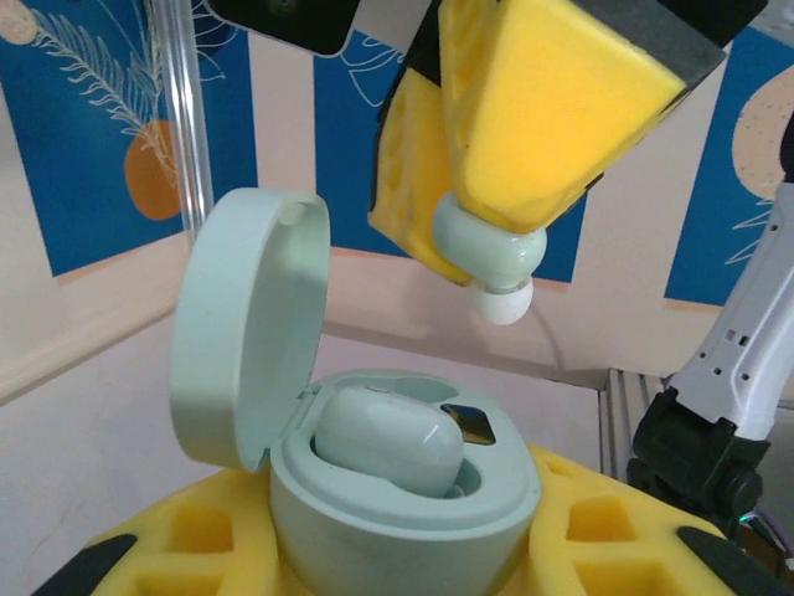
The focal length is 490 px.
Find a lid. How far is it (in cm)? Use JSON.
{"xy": [221, 360], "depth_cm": 5.4}
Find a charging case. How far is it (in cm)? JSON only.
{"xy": [356, 534], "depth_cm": 5.4}
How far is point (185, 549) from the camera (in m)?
0.066
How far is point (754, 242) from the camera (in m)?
0.613
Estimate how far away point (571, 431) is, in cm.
59.7
